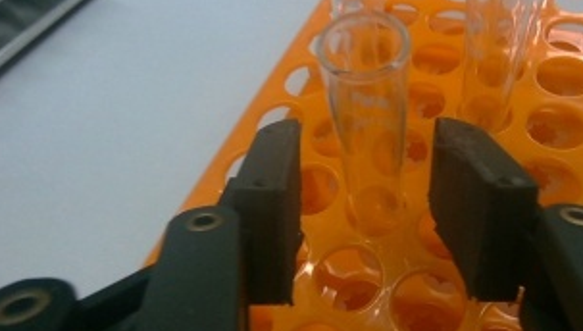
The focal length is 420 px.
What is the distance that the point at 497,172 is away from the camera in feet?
0.237

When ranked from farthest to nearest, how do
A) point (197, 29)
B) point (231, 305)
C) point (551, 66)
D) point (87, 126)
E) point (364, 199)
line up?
point (197, 29)
point (87, 126)
point (551, 66)
point (364, 199)
point (231, 305)

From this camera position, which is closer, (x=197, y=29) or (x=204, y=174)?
(x=204, y=174)

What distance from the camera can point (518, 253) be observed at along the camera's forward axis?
0.237 feet

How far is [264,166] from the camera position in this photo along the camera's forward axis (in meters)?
0.086

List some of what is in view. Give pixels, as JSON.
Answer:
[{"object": "clear test tube", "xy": [366, 108]}]

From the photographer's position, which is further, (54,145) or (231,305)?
(54,145)

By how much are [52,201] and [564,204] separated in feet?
0.755

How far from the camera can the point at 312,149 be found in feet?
0.467

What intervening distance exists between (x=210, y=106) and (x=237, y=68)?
31 millimetres

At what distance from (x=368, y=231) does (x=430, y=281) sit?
0.072 ft

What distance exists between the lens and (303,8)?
0.887 ft

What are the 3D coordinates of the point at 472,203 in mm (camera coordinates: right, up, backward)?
(34, -7, -76)

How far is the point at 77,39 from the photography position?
308 millimetres

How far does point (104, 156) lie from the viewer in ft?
0.772

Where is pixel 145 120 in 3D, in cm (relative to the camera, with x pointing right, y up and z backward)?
(-8.1, 2.6, -24.4)

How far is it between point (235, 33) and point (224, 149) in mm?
143

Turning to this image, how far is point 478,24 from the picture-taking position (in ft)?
0.315
